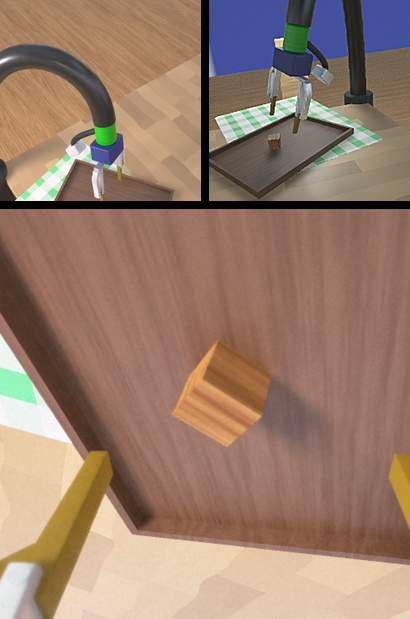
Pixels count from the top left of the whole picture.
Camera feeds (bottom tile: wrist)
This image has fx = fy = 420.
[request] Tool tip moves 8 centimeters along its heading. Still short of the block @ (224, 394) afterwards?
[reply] No
